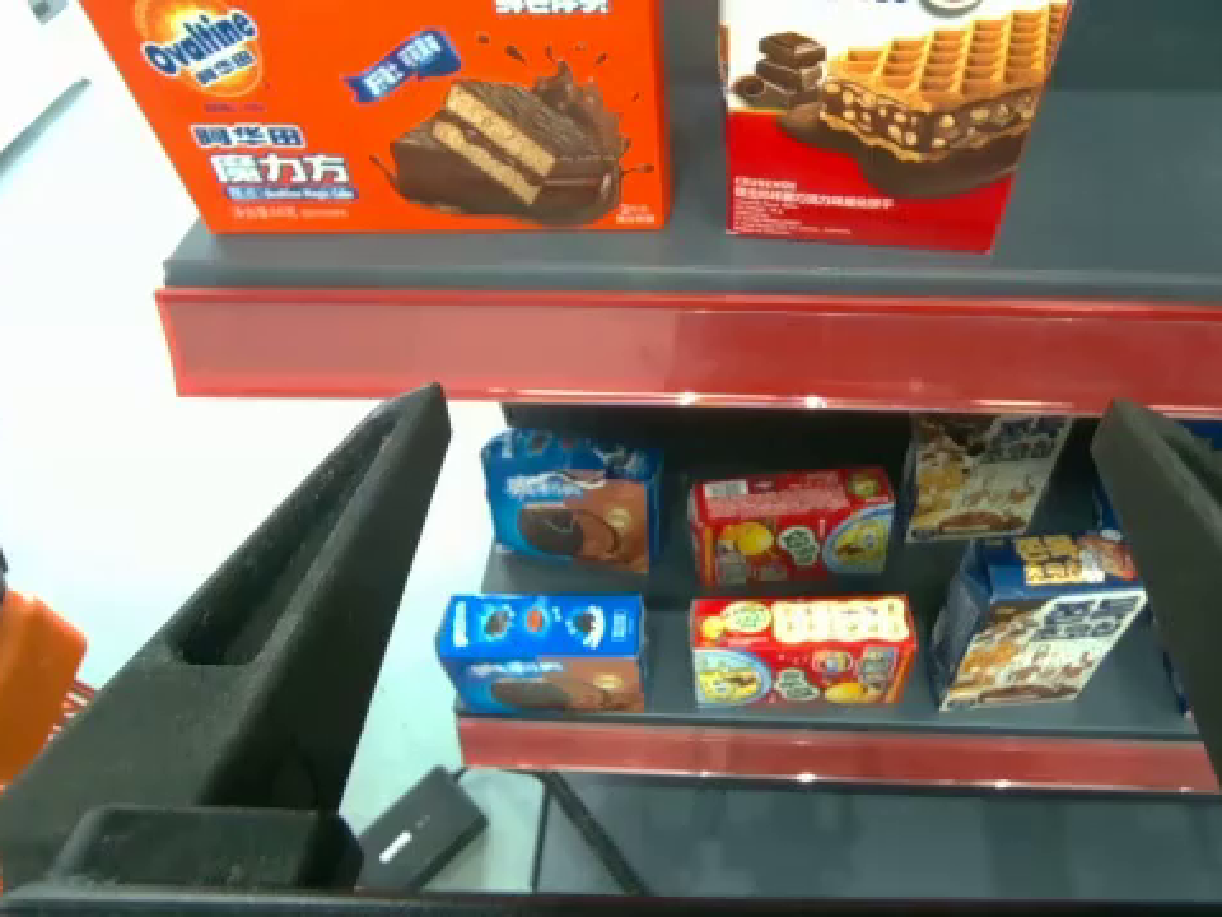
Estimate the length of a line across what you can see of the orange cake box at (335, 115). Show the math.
True span ~ 15.7 cm
Opposite edges: (146, 115), (663, 115)
Apparent span = 663 - 146 = 517 px
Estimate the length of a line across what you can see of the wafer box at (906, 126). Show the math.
True span ~ 8.6 cm
Opposite edges: (729, 126), (1032, 126)
Apparent span = 1032 - 729 = 303 px
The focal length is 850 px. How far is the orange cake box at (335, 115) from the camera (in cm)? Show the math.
Depth = focal length * true span / apparent span = 850 * 15.7 / 517 = 25.8 cm
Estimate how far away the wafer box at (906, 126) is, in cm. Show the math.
Depth = focal length * true span / apparent span = 850 * 8.6 / 303 = 24.1 cm
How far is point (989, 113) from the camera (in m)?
0.238
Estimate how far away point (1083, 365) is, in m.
0.273
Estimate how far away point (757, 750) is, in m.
0.571
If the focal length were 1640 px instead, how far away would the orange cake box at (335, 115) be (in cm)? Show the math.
Depth = focal length * true span / apparent span = 1640 * 15.7 / 517 = 49.8 cm
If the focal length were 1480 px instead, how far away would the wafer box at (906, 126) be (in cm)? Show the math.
Depth = focal length * true span / apparent span = 1480 * 8.6 / 303 = 42.0 cm
